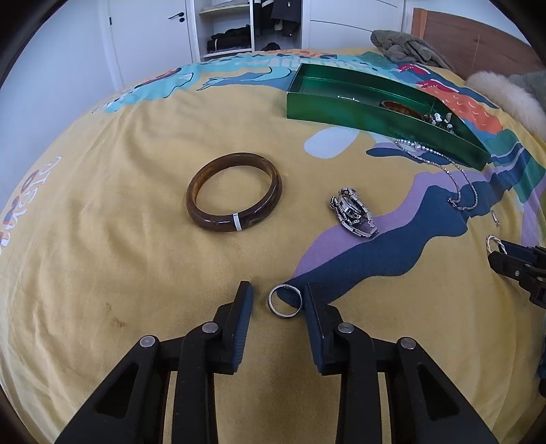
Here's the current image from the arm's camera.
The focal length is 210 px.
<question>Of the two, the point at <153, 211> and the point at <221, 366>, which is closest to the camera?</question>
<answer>point at <221, 366></answer>
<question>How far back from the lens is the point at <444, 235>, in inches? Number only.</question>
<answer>4.9</answer>
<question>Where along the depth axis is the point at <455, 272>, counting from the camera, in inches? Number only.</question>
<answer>4.3</answer>
